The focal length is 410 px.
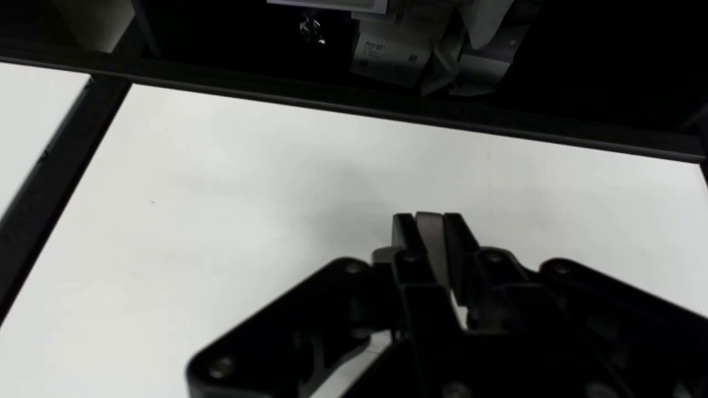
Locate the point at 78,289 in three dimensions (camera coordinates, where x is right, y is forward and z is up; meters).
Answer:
(-0.118, 0.172, -0.038)

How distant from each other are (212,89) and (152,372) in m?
0.149

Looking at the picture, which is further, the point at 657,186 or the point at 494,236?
the point at 657,186

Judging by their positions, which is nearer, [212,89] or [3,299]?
[3,299]

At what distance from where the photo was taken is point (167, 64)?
0.235 m

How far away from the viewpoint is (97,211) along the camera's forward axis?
19.1 cm

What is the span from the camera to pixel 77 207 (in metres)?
0.191

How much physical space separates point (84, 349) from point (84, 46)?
0.701m

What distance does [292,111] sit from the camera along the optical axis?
0.231 meters

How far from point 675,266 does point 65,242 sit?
0.952 feet

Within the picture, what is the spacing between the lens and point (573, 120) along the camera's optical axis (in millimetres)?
241

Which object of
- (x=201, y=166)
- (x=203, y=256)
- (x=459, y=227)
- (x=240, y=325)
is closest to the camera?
(x=240, y=325)

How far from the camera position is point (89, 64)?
231mm

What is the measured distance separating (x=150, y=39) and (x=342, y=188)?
14.7 centimetres

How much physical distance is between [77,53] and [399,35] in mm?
337

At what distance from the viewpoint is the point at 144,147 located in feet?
0.691

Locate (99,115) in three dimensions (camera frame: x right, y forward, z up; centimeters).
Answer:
(-13.7, 21.6, 4.5)

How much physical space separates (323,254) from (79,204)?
11.8cm

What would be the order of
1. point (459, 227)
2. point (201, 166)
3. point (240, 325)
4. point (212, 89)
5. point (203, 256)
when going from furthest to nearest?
point (212, 89) > point (201, 166) > point (203, 256) > point (459, 227) > point (240, 325)

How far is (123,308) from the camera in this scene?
17.0cm

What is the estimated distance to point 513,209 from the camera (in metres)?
0.211

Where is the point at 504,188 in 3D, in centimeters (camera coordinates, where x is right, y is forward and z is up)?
(7.9, 21.7, 0.7)

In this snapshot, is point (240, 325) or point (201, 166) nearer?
point (240, 325)
